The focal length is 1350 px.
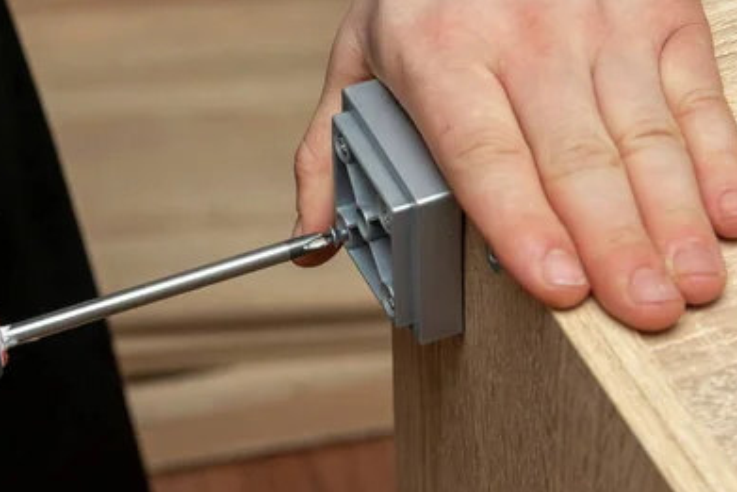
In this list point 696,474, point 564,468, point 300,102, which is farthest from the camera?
point 300,102

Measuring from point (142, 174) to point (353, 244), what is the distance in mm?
626

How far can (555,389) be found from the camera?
331mm

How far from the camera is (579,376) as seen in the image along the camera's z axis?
32 cm

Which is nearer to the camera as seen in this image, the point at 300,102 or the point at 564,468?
the point at 564,468

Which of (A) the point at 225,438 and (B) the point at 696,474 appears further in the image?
(A) the point at 225,438

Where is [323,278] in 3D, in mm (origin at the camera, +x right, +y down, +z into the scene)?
(-34, 24, 1020)

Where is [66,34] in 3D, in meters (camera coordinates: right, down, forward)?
(-0.22, -0.15, 0.96)

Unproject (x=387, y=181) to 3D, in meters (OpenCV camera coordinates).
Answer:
(0.00, -0.02, 0.36)

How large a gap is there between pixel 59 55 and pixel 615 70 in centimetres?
66

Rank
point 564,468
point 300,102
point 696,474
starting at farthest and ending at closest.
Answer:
point 300,102 → point 564,468 → point 696,474

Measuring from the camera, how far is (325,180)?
0.44m

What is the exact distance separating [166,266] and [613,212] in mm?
705

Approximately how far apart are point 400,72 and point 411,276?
0.22 feet

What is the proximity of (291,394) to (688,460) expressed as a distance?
2.60 ft

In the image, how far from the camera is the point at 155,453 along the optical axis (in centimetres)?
109

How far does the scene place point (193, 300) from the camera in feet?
3.32

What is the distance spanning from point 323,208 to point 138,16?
1.88 feet

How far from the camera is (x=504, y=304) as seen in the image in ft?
1.16

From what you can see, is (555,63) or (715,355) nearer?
(715,355)

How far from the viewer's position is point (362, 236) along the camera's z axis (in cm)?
39

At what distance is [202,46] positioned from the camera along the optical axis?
37.9 inches

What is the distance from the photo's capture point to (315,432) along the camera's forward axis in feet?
3.63
